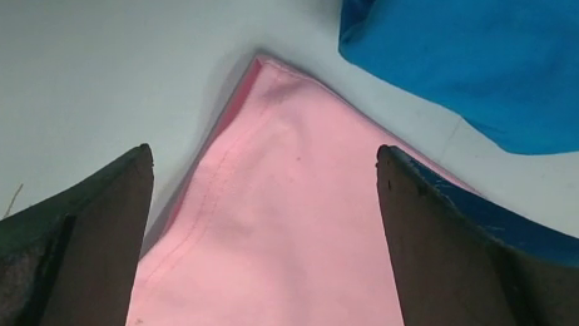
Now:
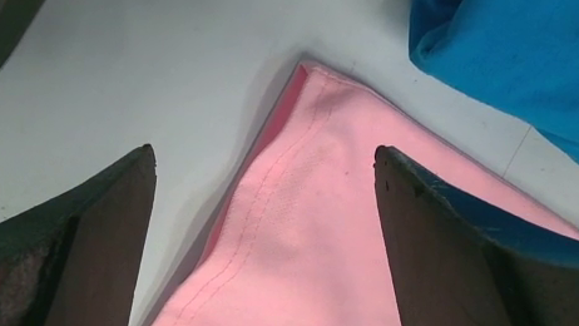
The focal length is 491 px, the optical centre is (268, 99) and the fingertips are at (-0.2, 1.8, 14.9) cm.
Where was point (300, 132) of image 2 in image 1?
[253, 119]
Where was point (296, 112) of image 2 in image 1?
[249, 100]
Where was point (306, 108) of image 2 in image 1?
[258, 97]
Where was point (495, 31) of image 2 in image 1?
[406, 25]
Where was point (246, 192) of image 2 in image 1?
[205, 172]
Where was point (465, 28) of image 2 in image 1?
[380, 21]
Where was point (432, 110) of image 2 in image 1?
[373, 101]
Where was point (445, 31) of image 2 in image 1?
[363, 25]
